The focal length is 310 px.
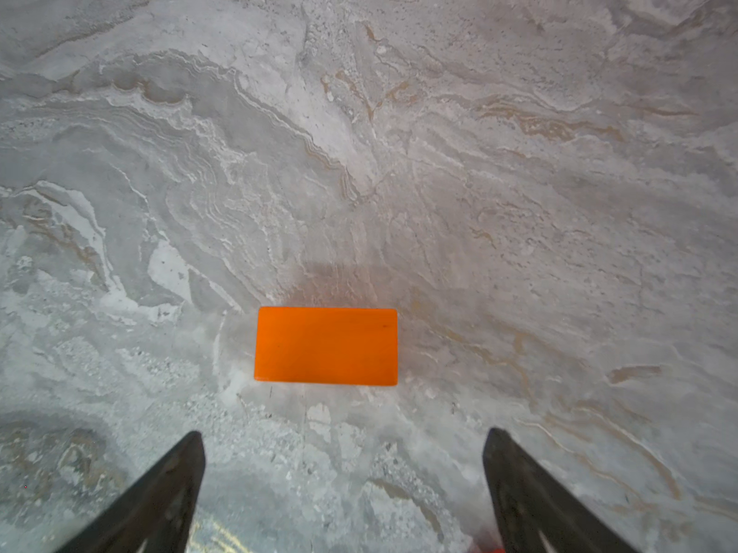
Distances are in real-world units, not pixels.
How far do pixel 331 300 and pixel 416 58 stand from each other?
143 millimetres

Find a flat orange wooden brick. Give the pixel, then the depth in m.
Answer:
(326, 346), 0.128 m

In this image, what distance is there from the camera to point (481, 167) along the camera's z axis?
0.567 ft

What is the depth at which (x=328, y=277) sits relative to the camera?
0.535 feet

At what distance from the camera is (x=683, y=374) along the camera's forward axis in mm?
155

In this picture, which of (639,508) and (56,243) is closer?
(639,508)

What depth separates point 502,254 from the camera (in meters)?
0.165

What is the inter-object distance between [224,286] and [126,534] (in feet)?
0.381

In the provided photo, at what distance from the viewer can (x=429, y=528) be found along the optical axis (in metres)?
0.144

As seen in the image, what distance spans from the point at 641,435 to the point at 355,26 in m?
0.252

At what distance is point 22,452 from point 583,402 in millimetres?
281

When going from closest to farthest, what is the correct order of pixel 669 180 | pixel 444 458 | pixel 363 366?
1. pixel 363 366
2. pixel 444 458
3. pixel 669 180

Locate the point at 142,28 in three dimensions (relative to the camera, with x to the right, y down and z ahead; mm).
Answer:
(-150, -153, 191)

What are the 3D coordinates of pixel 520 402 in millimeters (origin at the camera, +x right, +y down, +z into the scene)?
(71, 56, 153)

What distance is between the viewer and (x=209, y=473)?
0.147m

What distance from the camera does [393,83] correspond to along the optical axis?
182mm

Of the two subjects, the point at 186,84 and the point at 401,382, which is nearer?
the point at 401,382

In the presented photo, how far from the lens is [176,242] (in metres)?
0.166
